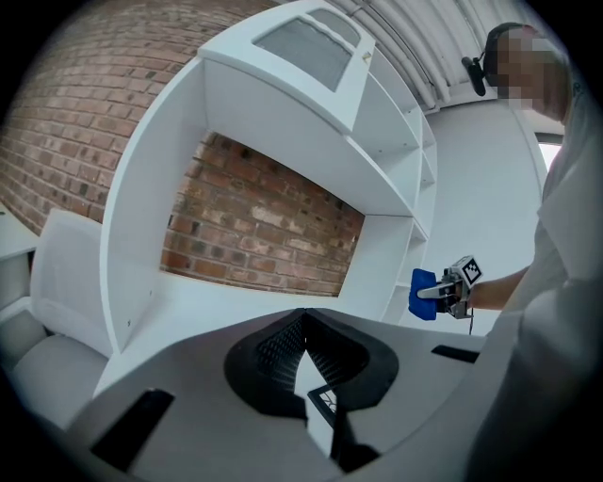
How far is point column 211, row 318 from where the picture was taken? Reply in plain English. Answer: Looking through the camera, point column 211, row 318 is about 36.3 cm away.
How much extra distance from the camera does point column 333, row 242 have compared with point column 379, row 193? Reply in plain English. Answer: Along the depth axis, point column 333, row 242 lies beyond point column 379, row 193 by 27.6 cm.
Check the photo: how much farther is point column 220, row 312 than point column 327, row 147? Reply in plain English. Answer: The additional distance from the camera to point column 220, row 312, beyond point column 327, row 147, is 9.7 cm.
Check whether point column 337, row 213 lies at a greater depth than point column 225, row 274. Return a boolean. Answer: true
